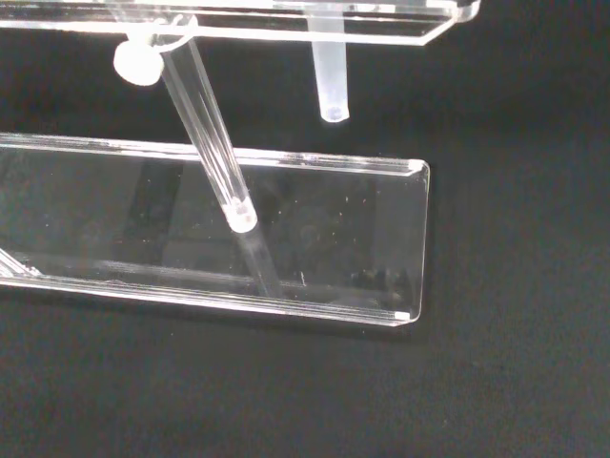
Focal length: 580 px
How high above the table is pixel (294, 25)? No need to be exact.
Its height is 0.18 m.
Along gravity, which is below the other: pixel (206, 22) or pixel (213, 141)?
It's pixel (213, 141).
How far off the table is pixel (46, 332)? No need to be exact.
It's 0.00 m up.
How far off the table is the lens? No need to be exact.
It's 0.27 m up.
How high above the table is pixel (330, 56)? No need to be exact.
It's 0.14 m up.
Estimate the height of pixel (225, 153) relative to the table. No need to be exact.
Its height is 0.07 m.
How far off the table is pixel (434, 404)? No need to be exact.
It's 0.00 m up.
